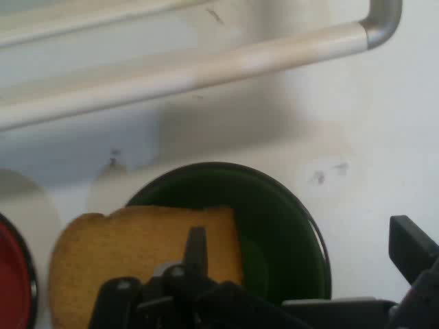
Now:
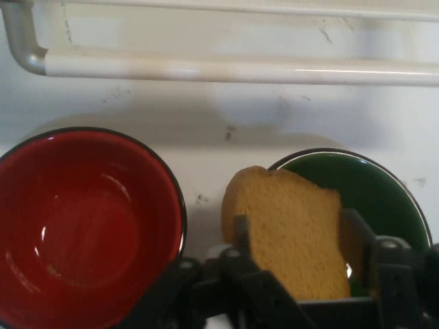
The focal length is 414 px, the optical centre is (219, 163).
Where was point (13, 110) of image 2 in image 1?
out of view
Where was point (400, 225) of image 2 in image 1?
[295, 238]
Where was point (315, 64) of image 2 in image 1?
[128, 80]
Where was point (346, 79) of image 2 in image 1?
[169, 89]
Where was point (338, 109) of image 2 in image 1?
[237, 101]
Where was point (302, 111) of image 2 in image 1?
[195, 113]
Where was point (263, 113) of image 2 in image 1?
[150, 126]
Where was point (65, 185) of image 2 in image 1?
out of view
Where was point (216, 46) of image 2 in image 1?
[92, 60]
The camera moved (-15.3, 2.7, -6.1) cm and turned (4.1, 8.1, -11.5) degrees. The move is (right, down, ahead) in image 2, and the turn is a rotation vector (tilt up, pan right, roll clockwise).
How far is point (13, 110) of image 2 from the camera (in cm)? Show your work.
In image 1: out of view, so can't triangulate
Depth by eye ≈ 38.5 cm
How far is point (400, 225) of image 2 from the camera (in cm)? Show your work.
In image 1: (295, 238)
Lens distortion: small
Without the rotation = (295, 238) rotated by (-4.1, -8.1, 11.5) degrees = (217, 276)
Shift in x = 217 − 400 = -183 px
Pixels from centre = 217 − 219 = -2 px
Depth = (focal length × move right − pixels from centre × move ahead) / shift = (414 × (-15.3) − (-2) × (-6.1)) / (-183) = (-6334.2 − 12.2) / (-183) = -6346.4 / (-183) = 34.7 cm
